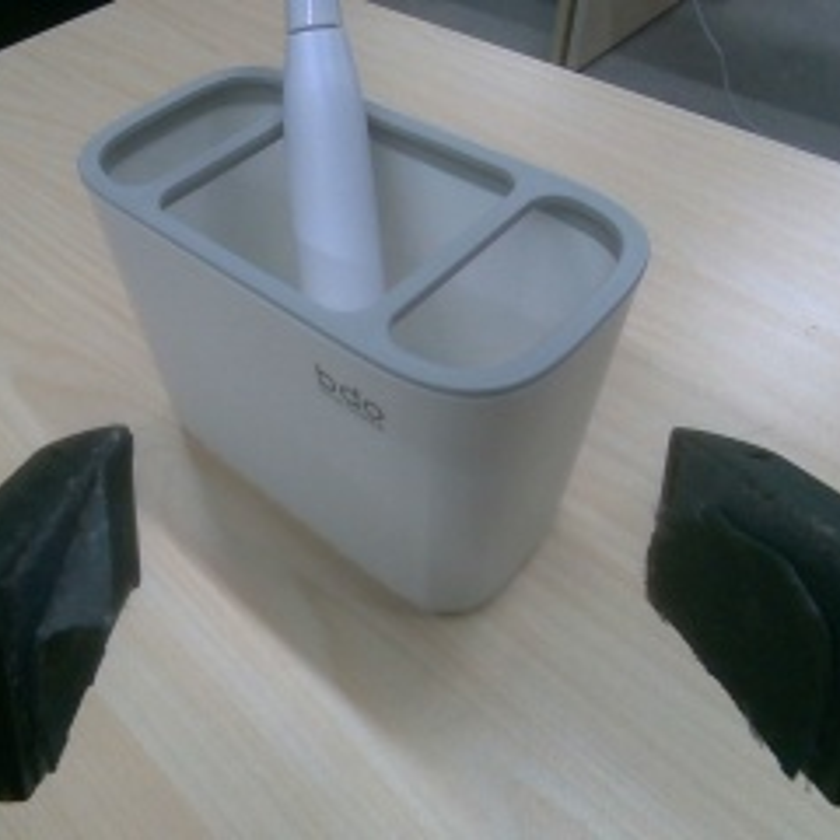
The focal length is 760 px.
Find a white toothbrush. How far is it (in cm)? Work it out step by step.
Location: (330, 159)
Edge pixels: (289, 159), (369, 151)
Size in pixels = sqrt((369 - 289)^2 + (159 - 151)^2) = 80 px
Real size ≈ 2.2 cm
Depth = focal length * real size / size in pixels = 760 * 2.2 / 80 = 20.9 cm
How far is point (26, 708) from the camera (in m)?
0.069
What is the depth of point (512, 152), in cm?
39.8
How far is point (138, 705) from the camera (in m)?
0.230
